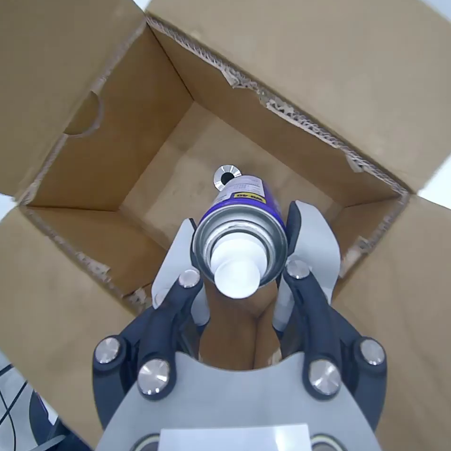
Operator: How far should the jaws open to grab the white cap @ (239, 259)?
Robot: 2.2 cm.
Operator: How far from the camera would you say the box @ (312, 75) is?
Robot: 19.2 cm.
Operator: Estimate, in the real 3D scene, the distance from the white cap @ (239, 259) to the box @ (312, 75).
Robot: 18.1 cm.
